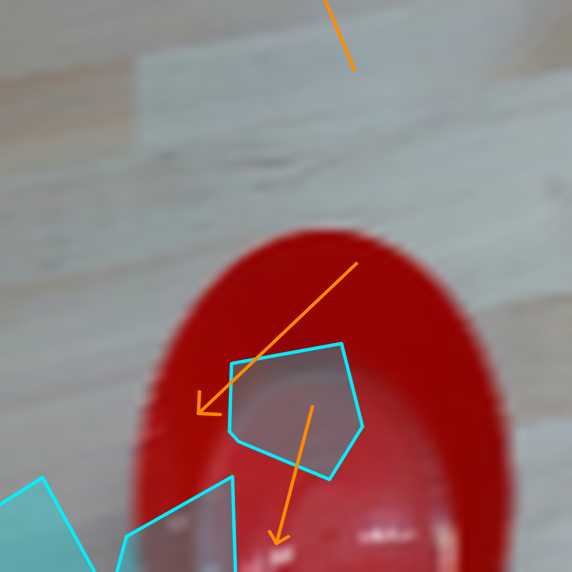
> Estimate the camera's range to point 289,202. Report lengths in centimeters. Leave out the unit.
37.9
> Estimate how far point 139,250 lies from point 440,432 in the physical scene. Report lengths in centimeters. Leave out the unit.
12.5
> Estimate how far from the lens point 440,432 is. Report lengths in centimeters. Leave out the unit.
34.6
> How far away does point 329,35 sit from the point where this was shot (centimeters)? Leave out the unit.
40.2
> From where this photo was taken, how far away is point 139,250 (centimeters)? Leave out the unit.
37.7
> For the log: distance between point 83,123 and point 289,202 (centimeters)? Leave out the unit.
8.7
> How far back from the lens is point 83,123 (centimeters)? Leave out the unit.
39.5
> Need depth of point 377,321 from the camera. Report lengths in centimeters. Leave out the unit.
34.8
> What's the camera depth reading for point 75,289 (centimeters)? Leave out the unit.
37.4
